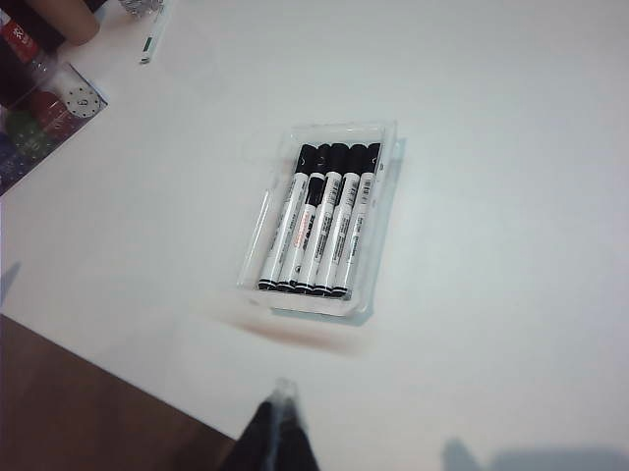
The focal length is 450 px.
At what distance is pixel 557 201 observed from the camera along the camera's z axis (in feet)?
1.060

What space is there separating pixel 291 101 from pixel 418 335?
11.18 inches

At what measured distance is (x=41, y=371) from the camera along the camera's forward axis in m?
0.401

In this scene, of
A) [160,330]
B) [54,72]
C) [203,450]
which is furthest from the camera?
[54,72]

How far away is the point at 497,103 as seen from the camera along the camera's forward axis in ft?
1.259

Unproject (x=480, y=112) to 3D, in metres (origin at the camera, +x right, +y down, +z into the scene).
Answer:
(0.137, -0.105, 0.385)

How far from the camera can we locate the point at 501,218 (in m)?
0.331

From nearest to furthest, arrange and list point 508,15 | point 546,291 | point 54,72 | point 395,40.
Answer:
1. point 546,291
2. point 508,15
3. point 395,40
4. point 54,72

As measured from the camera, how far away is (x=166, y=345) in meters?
0.371

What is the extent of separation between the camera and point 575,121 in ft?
1.150

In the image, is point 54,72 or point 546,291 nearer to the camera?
point 546,291

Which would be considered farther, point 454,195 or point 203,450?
point 454,195

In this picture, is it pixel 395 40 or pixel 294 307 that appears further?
pixel 395 40

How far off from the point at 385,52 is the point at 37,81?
0.482 meters

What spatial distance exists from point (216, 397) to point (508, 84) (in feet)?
1.157

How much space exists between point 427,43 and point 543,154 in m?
0.177

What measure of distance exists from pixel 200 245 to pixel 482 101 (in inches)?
11.11

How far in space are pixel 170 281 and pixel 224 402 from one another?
0.129 metres

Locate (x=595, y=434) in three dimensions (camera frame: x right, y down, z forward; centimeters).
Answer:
(15.3, 11.2, 24.9)

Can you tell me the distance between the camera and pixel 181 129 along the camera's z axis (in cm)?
51.2

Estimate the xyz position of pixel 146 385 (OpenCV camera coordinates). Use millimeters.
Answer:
(-138, 121, 359)

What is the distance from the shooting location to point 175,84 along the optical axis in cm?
56.0

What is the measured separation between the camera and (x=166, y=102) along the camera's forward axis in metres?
0.548
